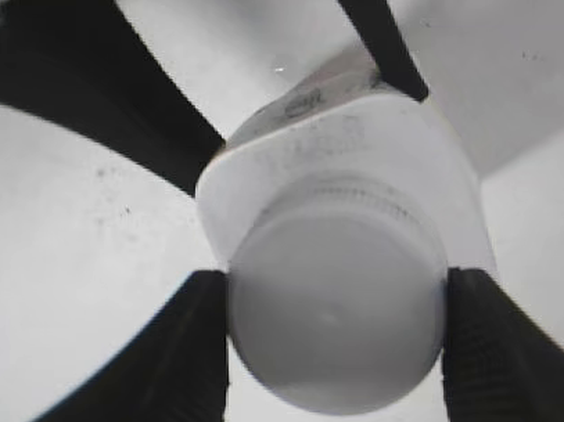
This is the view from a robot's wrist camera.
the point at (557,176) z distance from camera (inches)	8.8
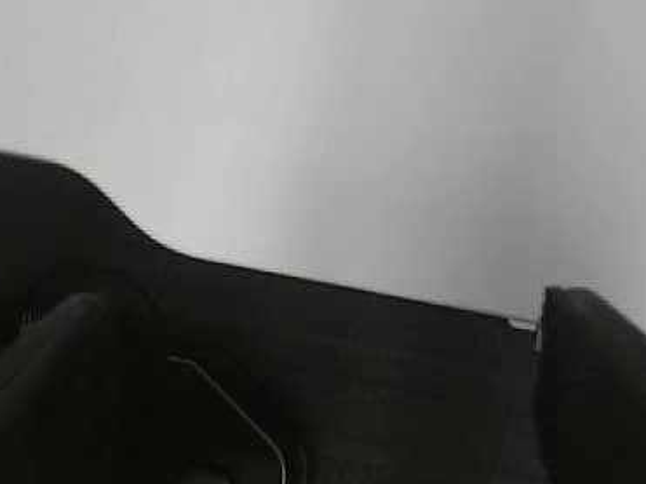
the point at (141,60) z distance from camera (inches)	12.3
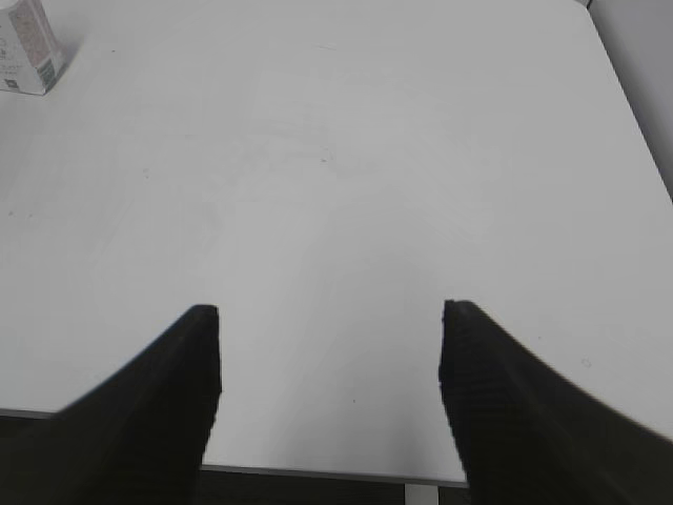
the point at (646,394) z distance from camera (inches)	14.1
